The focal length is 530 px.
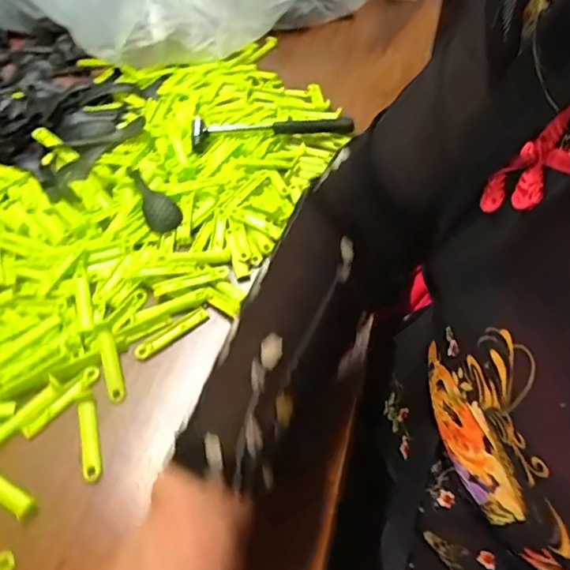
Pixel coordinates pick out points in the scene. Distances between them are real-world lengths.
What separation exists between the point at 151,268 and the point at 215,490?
0.931 feet

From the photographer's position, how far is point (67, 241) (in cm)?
58.5

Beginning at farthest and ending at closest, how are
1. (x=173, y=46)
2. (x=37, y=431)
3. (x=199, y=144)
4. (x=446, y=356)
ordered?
1. (x=173, y=46)
2. (x=199, y=144)
3. (x=37, y=431)
4. (x=446, y=356)

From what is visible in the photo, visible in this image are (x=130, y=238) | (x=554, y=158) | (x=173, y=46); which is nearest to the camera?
(x=554, y=158)

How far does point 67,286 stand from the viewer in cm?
53.0

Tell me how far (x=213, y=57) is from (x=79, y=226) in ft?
1.304

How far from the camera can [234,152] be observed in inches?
25.73

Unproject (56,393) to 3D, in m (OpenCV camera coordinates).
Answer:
(-0.198, 0.094, 0.458)

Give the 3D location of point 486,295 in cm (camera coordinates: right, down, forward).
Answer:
(11.1, 0.6, 29.1)

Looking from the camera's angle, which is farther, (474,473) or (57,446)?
(57,446)

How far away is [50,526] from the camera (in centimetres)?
38.7

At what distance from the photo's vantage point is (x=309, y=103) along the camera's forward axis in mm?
747

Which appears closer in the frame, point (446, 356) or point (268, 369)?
point (268, 369)

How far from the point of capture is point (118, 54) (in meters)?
0.796

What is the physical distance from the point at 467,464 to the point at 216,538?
181 millimetres

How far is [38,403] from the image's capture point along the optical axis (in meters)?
0.456

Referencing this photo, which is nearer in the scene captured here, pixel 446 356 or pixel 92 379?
pixel 446 356

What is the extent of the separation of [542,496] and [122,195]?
0.519 meters

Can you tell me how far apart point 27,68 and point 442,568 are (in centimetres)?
88.9

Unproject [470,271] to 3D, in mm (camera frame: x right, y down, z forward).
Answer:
(105, -8, 299)

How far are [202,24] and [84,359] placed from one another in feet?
2.098

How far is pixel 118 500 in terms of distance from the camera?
40.3 cm

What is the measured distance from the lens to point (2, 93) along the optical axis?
0.788 m
